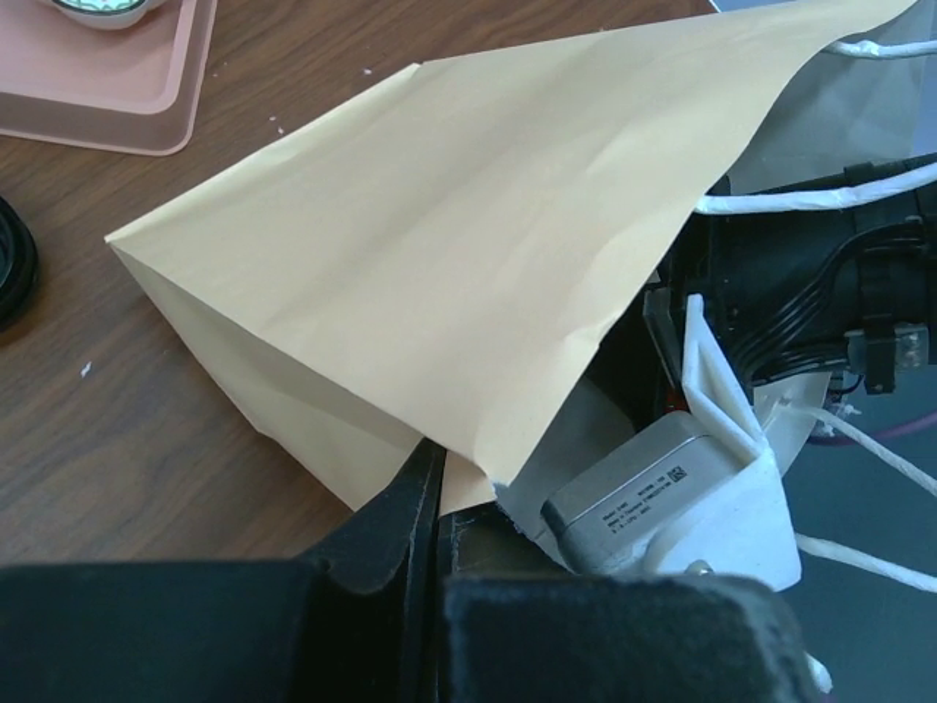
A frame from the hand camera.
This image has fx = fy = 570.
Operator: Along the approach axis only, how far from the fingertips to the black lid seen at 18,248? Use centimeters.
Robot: 15.7cm
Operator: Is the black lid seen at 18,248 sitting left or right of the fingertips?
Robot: Left
